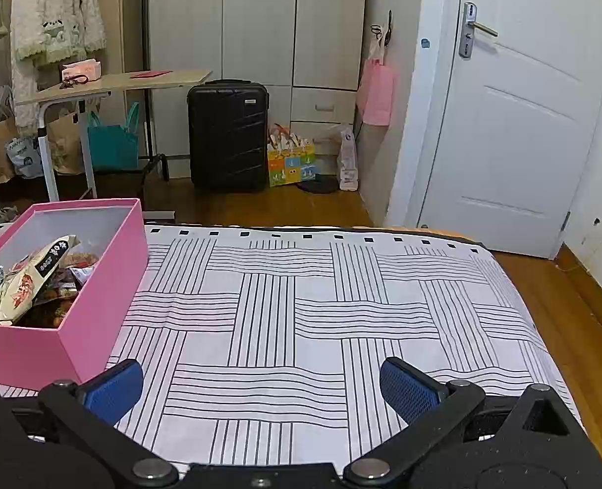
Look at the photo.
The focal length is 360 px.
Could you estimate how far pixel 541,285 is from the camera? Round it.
About 142 centimetres.
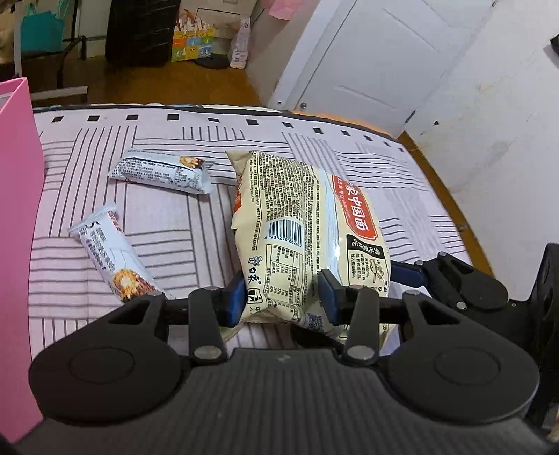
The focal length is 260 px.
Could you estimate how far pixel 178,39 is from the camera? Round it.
About 110 centimetres.
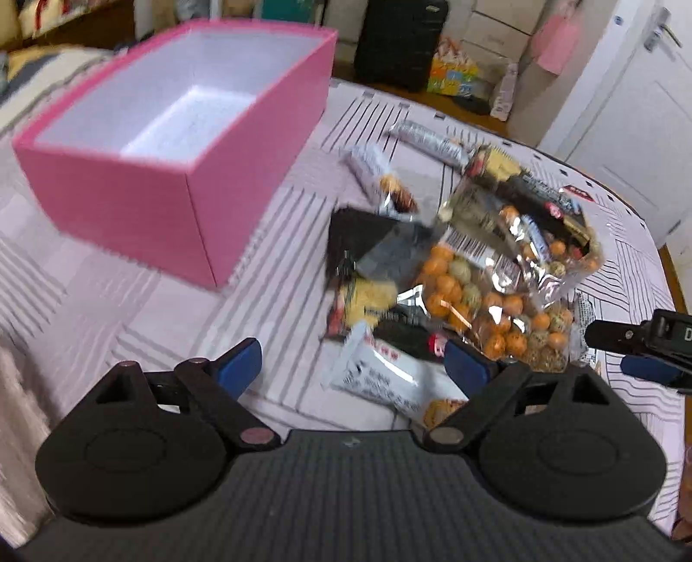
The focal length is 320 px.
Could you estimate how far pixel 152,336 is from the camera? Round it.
About 18 centimetres.
